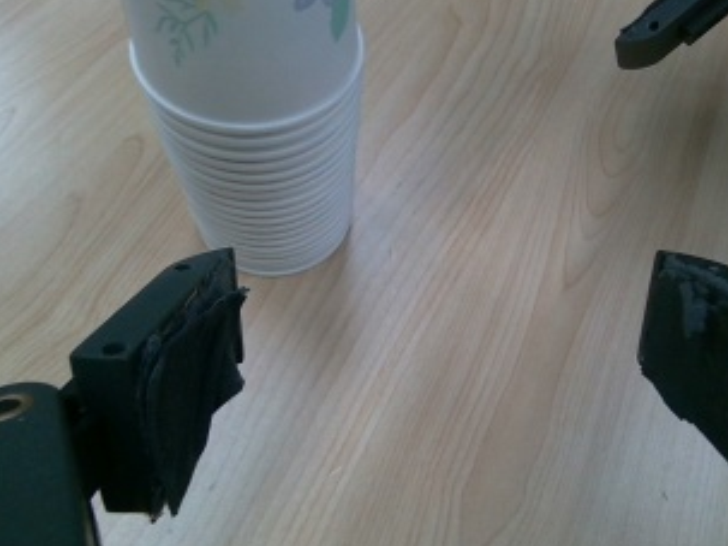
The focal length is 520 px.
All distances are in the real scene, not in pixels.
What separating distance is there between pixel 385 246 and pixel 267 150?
9.6 cm

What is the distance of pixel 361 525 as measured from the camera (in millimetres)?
191

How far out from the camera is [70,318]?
221mm

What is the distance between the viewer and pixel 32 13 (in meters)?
0.302

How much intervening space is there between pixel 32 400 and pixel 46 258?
194 mm

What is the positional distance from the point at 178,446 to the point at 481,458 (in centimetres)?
15.5

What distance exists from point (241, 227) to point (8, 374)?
10.9cm

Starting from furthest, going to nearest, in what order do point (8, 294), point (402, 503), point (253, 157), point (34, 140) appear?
point (34, 140) > point (8, 294) > point (402, 503) > point (253, 157)

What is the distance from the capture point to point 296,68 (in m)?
0.143

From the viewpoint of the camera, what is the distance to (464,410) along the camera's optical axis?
0.698ft

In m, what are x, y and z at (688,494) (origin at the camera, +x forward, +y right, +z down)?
(0.202, 0.130, 0.089)

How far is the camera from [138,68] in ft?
0.511

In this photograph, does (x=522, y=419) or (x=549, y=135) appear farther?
(x=549, y=135)

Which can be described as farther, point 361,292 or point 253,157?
point 361,292

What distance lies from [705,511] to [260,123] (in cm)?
22.0

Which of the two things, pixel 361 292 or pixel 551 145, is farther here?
pixel 551 145

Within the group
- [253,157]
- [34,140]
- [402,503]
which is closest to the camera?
[253,157]

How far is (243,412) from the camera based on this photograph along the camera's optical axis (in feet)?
0.681

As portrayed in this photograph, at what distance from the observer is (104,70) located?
28.6 cm

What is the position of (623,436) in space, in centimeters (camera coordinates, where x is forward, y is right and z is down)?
(21.1, 10.8, 6.8)

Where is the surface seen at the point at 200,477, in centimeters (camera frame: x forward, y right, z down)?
(19.6, -6.0, 7.6)

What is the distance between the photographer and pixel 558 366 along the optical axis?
0.733 feet
